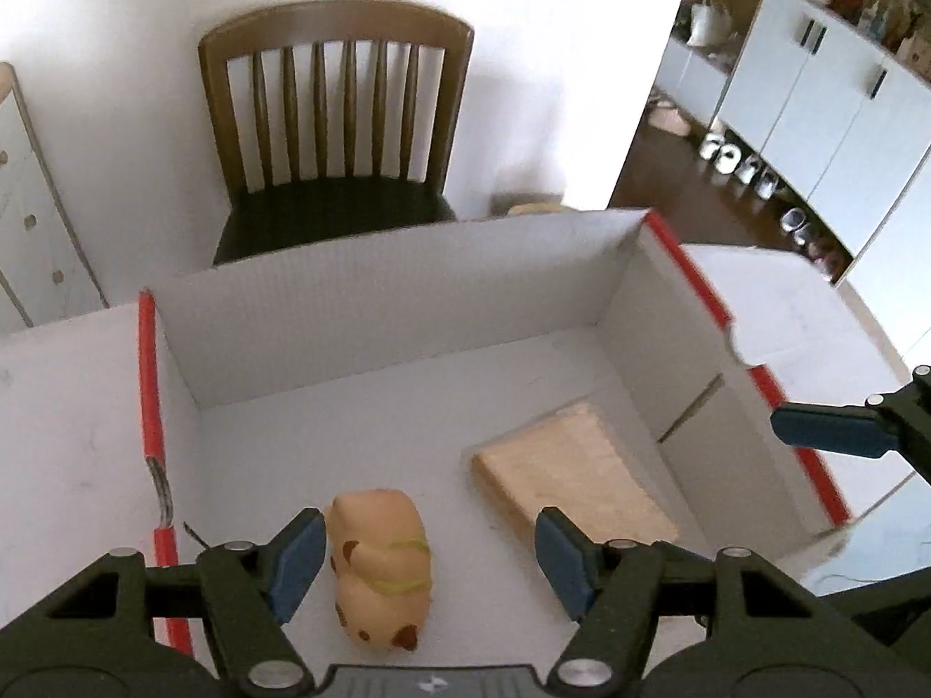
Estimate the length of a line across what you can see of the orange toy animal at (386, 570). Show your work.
True size ≈ 4.2 cm
Opposite edges: (337, 576), (430, 566)
Size in pixels = √((430 − 337)² + (576 − 566)²) = 94 px
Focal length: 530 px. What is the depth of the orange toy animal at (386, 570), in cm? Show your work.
Depth = focal length × true size ÷ size in pixels = 530 × 4.2 ÷ 94 = 23.7 cm
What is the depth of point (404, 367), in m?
0.326
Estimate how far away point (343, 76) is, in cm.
79.6
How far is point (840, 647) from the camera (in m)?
0.051
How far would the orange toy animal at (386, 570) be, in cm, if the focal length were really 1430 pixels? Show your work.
Depth = focal length × true size ÷ size in pixels = 1430 × 4.2 ÷ 94 = 63.9 cm
